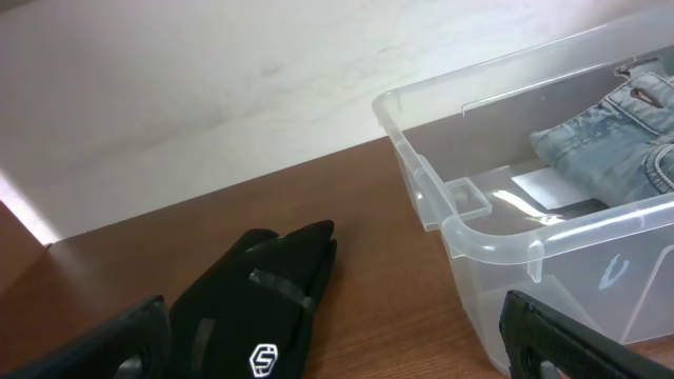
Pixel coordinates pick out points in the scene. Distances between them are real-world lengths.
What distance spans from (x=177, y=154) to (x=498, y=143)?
0.512 metres

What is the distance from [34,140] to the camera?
1.855 ft

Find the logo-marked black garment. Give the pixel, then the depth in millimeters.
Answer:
(253, 305), 275 millimeters

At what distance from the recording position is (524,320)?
8.3 centimetres

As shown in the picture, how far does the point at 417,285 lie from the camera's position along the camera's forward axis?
313 millimetres

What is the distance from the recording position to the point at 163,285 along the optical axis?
427 mm

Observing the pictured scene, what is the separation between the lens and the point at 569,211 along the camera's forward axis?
330 millimetres

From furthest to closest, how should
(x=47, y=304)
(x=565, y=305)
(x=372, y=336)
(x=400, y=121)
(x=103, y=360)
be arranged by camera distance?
(x=47, y=304), (x=400, y=121), (x=372, y=336), (x=565, y=305), (x=103, y=360)

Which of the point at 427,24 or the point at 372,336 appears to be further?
the point at 427,24

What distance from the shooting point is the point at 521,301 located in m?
0.085

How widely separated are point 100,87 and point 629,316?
68.9cm

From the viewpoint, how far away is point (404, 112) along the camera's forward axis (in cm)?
37.8

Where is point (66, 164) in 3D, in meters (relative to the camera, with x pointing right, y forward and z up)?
(-0.472, 0.588, 0.045)

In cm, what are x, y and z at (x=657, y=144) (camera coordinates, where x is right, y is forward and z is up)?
(25.3, 26.8, 3.6)

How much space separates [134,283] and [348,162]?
0.356 m

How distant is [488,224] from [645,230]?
0.684 ft

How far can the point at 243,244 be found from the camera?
37.3 cm

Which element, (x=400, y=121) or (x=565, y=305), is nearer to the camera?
(x=565, y=305)
